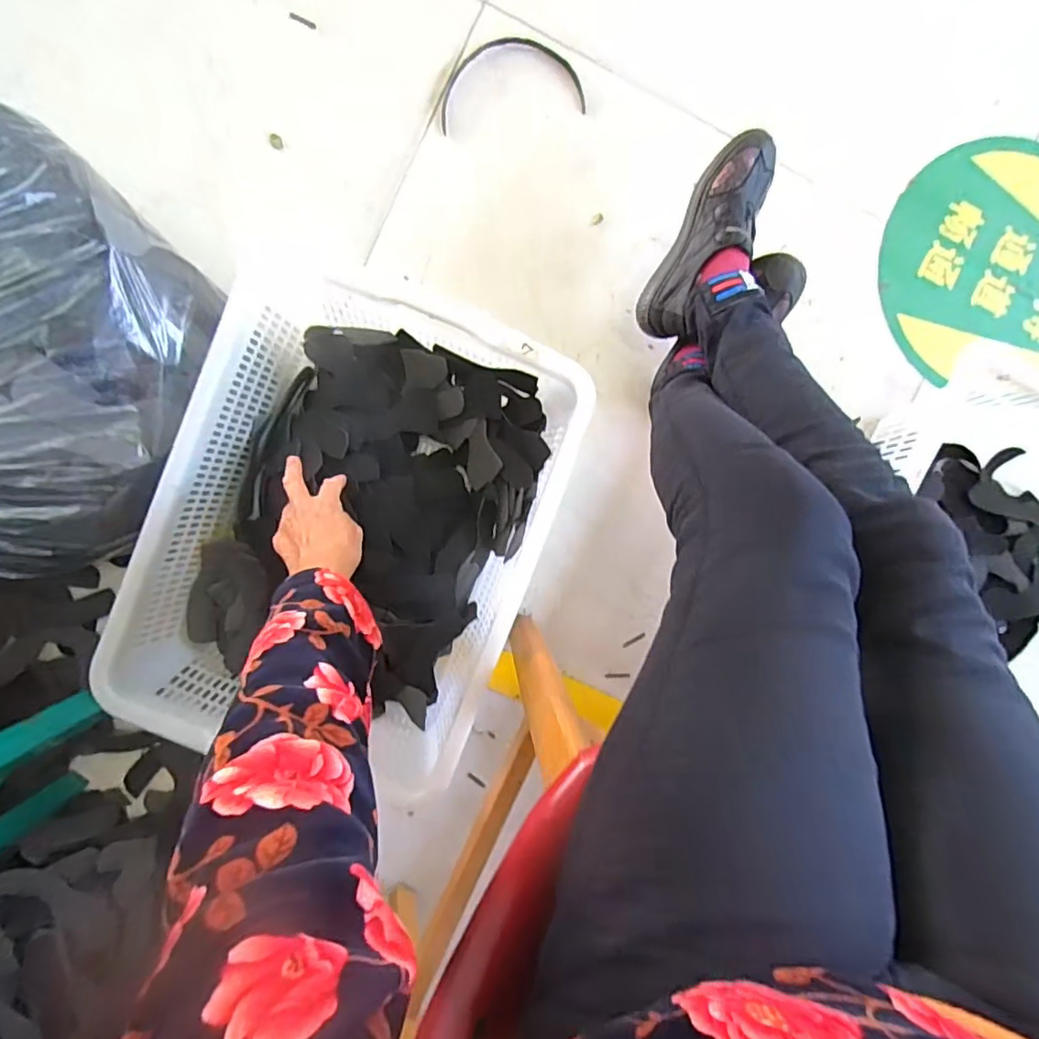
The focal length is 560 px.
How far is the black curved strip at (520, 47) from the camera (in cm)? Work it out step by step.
Endpoints: (439, 105), (581, 83)
True span ≈ 19.4 cm
Span in pixels = √((581 − 439)² + (105 − 83)²) = 144 px
Distance from the camera = focal length × true span / span in pixels = 560 × 19.4 / 144 = 75.4 cm
